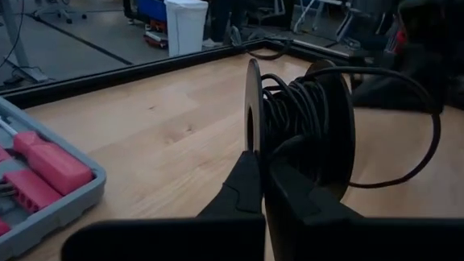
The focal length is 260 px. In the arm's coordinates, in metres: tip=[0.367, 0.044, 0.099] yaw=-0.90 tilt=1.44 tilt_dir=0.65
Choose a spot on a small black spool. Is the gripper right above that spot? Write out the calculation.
Small black spool: at (299, 122)
Going straight down, the gripper lands at: (265, 166)
Offset right in the image ≈ 0.014 m
Offset up in the image ≈ 0.017 m
Image right, in the arm's axes = (cos(yaw), sin(yaw)) = (cos(-0.90), sin(-0.90)) = (0.622, -0.783)
Image up, in the arm's axes = (-sin(yaw), cos(yaw)) = (0.783, 0.622)
Move = offset right × image right + offset up × image up = 0.014 × (0.622, -0.783) + 0.017 × (0.783, 0.622) = (0.022, 0.000) m
Goal = tip + move = (0.367, 0.044) + (0.022, 0.000) = (0.389, 0.044) m
Length of the move = √(0.022² + 0.000²) = 0.022 m
Lined up (within 0.02 m)? 0.022 ≥ 0.02, so no
